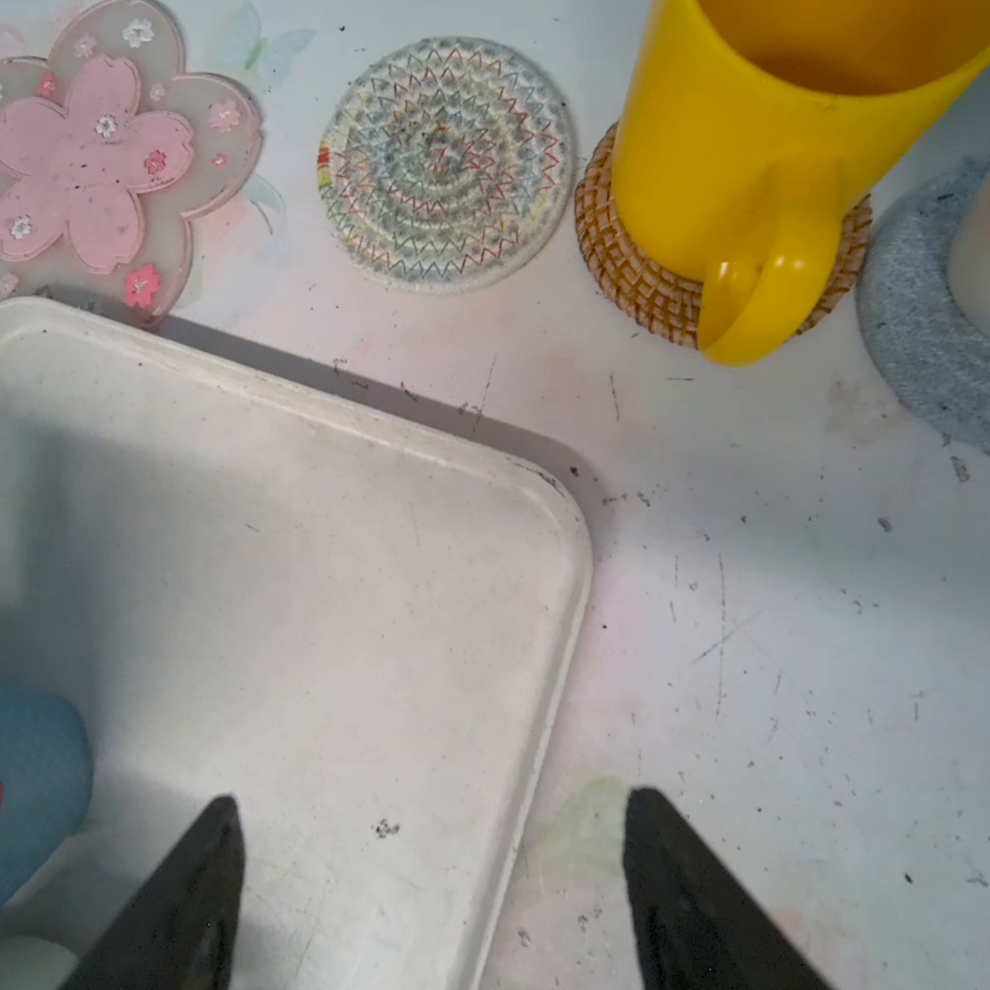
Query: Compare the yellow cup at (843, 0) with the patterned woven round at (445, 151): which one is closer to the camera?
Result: The yellow cup.
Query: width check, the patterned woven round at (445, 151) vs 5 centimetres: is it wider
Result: Yes.
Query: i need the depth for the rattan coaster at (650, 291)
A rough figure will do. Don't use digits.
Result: Twenty-four centimetres.
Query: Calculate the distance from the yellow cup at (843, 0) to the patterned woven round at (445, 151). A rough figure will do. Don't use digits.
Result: Fourteen centimetres.
